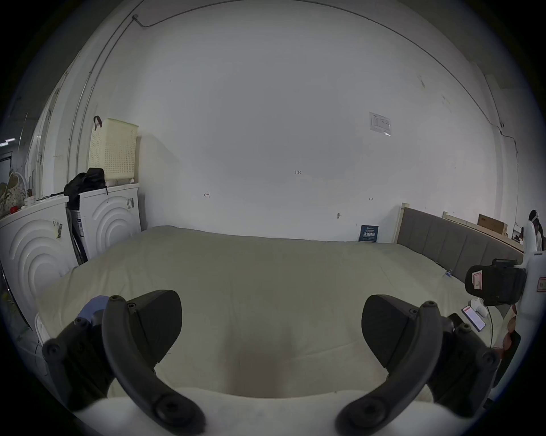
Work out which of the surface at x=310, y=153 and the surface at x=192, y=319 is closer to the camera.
I'd say the surface at x=192, y=319.
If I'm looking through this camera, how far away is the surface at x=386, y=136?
Close to 39.0 in.
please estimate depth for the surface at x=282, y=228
I'd estimate 45.4 in.
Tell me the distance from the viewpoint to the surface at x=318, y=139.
Depth: 39.7 in.
